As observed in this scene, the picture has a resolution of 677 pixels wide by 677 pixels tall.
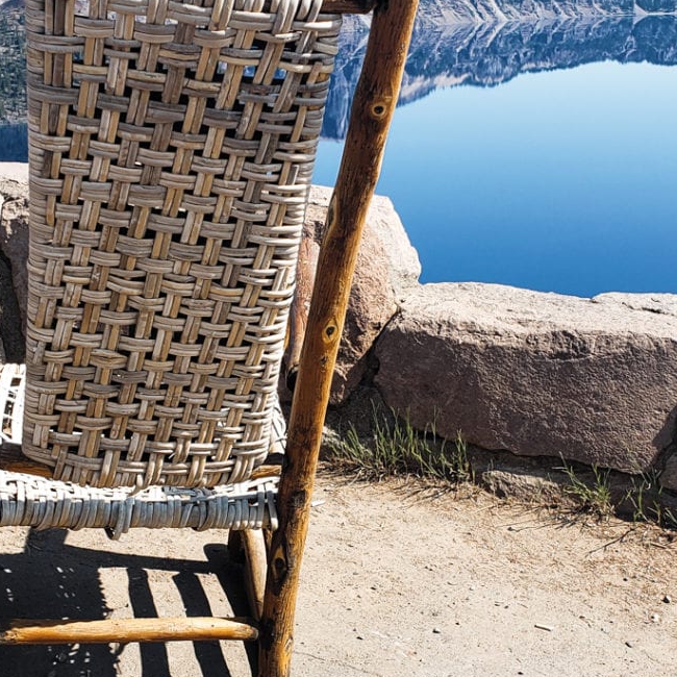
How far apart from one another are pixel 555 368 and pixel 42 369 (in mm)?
1695

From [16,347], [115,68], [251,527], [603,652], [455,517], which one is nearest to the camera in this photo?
[115,68]

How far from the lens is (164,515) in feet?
6.16

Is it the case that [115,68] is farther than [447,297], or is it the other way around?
[447,297]

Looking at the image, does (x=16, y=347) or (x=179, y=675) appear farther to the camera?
(x=16, y=347)

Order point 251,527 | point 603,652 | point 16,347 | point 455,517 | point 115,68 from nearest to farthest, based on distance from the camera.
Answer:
point 115,68 < point 251,527 < point 603,652 < point 455,517 < point 16,347

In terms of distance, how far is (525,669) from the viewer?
2.33m

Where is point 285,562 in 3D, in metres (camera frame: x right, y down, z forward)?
(-0.10, 0.44, 1.99)

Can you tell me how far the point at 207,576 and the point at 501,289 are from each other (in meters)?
1.33

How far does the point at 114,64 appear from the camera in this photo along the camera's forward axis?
140cm

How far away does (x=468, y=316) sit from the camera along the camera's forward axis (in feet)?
9.98

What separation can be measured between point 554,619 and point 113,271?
1.55 meters

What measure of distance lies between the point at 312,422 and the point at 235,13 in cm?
77

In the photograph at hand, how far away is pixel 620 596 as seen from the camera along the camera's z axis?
263 cm

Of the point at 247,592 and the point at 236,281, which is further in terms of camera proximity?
the point at 247,592

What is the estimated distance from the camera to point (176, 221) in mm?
1534

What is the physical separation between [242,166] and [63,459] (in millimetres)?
604

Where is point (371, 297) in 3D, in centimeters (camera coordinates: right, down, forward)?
(10, -13, 311)

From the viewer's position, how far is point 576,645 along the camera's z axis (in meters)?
2.43

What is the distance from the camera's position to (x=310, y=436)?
188cm

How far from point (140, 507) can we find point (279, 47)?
89 centimetres

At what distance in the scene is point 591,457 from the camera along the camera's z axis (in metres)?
2.97

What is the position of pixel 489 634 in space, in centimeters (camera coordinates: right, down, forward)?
(37, 73, 246)
